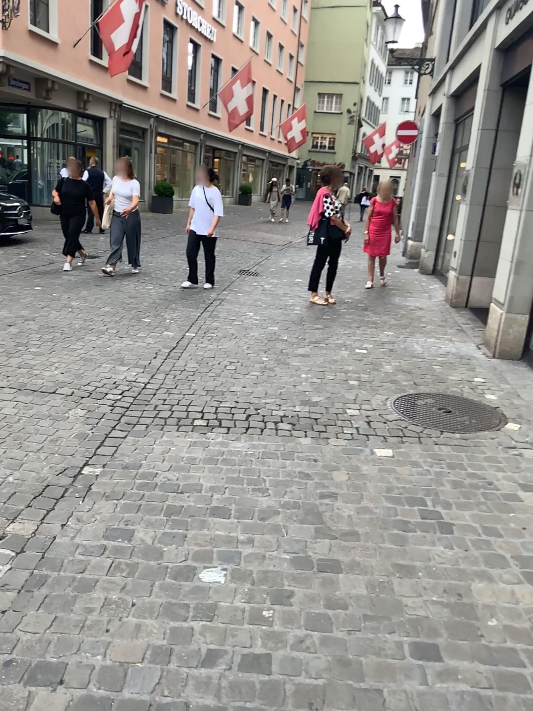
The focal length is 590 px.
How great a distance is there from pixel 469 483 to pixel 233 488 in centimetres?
119

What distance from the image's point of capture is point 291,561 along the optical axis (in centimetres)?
226

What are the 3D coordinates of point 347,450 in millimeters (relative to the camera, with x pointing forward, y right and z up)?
(3279, 454, -569)

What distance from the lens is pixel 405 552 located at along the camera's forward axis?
236cm

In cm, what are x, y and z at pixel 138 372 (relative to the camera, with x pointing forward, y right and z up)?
(434, -93, -18)

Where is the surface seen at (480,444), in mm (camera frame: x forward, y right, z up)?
(3449, 1257, -566)

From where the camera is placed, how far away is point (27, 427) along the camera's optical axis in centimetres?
326

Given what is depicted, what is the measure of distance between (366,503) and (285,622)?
898mm

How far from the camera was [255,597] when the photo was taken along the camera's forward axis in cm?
205

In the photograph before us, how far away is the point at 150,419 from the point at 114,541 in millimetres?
1254

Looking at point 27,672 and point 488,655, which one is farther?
point 488,655

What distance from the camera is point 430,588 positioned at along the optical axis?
84.7 inches

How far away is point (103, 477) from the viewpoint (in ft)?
9.20

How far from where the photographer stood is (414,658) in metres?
1.81

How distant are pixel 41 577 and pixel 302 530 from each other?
1.02 m

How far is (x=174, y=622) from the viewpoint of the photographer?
1.91m

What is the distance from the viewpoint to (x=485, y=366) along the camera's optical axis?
4984mm

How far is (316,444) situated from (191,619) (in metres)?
1.54

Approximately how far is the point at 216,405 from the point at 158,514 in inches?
52.1
